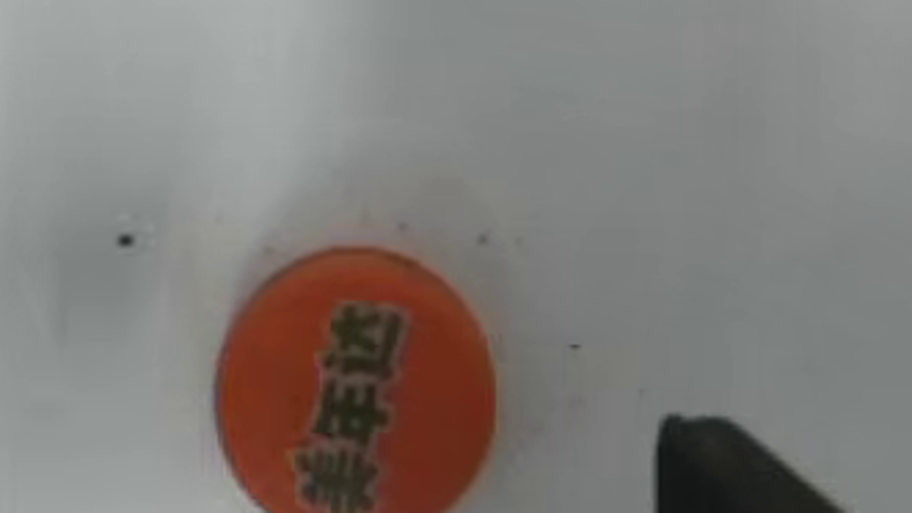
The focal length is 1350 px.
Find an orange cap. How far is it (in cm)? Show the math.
Location: (359, 376)
Endpoints: (216, 395), (494, 395)
Apparent size = 494 - 216 = 278 px
Real size ≈ 2.7 cm
Depth = focal length × real size / apparent size = 1350 × 2.7 / 278 = 13.1 cm
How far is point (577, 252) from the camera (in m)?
0.143
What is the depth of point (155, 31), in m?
0.141
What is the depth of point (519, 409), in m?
0.145
